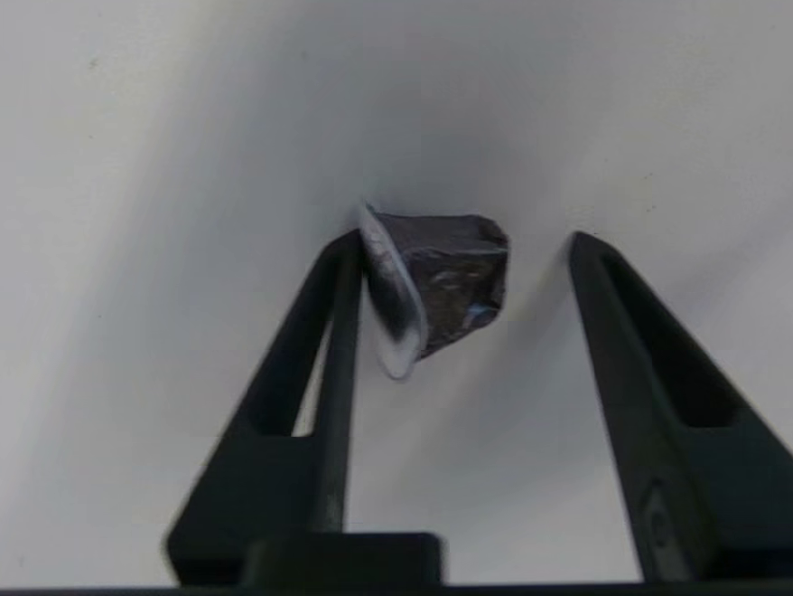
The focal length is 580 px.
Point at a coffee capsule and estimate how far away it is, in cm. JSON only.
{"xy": [433, 286], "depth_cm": 10.8}
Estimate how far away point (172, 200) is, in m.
0.118
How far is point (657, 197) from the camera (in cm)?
11.8
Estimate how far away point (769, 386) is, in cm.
14.7
